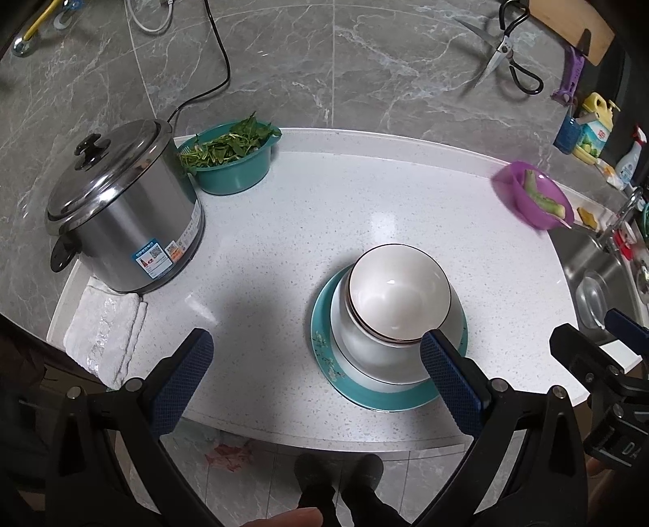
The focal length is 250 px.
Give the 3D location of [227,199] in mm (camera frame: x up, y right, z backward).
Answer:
(123, -178, -469)

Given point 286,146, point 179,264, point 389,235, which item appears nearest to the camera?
point 179,264

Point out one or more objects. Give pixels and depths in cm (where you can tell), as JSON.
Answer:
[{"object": "white cloth", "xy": [103, 332]}, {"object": "teal plate", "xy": [379, 399], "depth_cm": 23.6}, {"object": "steel pot", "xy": [122, 219], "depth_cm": 23.5}]

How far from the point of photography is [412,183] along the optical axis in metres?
0.490

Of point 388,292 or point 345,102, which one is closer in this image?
point 388,292

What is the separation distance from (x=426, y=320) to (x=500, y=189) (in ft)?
1.657

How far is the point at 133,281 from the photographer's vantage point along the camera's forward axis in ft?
0.987

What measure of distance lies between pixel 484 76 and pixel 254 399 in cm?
69.1

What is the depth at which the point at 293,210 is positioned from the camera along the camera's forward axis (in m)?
0.446

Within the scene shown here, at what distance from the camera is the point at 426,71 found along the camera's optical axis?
35.2 centimetres

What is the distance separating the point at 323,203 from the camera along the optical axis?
0.454 m

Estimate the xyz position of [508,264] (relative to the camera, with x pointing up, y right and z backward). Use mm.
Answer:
(-8, 363, -375)

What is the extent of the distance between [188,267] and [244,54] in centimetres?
43.1

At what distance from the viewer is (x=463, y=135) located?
0.453 metres

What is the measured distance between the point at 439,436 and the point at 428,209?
1.293 ft

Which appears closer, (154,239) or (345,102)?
(154,239)

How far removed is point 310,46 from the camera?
1.130 feet

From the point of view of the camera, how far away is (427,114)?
1.420ft
